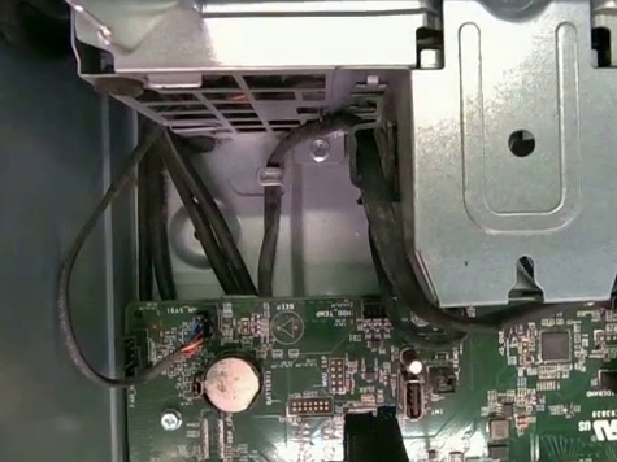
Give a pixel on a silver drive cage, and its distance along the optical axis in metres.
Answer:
[515,123], 0.110 metres

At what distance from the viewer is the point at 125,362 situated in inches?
7.64

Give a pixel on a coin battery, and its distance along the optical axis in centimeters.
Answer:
[229,380], 19.0 centimeters

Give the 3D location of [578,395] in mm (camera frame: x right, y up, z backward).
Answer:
(104, -64, -193)

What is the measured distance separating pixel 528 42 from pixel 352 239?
0.366 feet

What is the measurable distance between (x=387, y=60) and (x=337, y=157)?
92mm

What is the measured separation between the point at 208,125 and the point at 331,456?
5.10 inches

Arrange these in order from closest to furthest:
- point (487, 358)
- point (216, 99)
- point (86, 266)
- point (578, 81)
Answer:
point (578, 81) → point (216, 99) → point (86, 266) → point (487, 358)

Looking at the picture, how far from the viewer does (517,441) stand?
0.636ft

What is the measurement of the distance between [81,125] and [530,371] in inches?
7.19

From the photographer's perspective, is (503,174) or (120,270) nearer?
(503,174)

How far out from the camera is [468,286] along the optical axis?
4.38 inches

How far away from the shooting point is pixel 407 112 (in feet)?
0.38

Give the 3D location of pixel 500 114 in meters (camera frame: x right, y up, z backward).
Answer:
(0.042, 0.026, -0.110)

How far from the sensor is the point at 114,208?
194mm

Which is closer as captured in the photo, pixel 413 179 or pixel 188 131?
pixel 413 179

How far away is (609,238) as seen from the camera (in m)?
0.11

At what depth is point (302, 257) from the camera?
20.9 cm

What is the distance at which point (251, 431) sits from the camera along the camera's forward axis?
19.6cm
